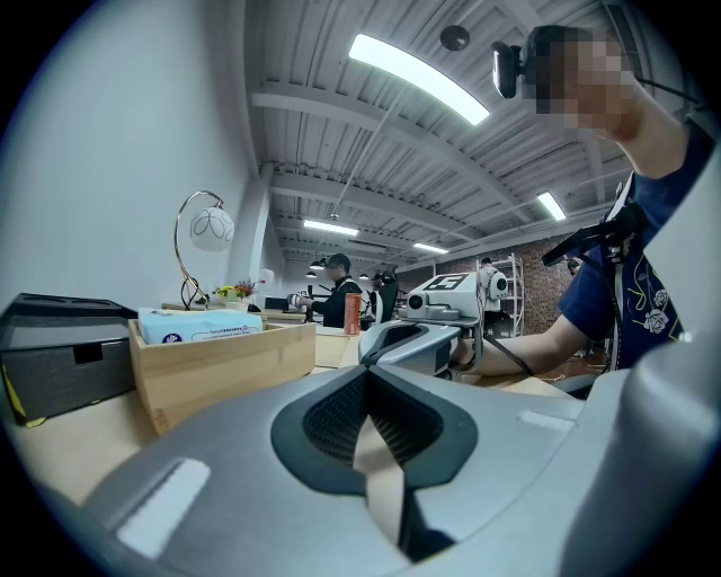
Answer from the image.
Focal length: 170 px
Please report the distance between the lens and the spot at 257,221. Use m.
2.106

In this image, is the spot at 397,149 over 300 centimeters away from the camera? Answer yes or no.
No.

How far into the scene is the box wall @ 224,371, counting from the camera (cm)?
11.8

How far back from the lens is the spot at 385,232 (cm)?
442.8

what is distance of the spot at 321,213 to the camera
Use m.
3.758

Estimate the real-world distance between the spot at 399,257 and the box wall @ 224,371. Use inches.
192.8

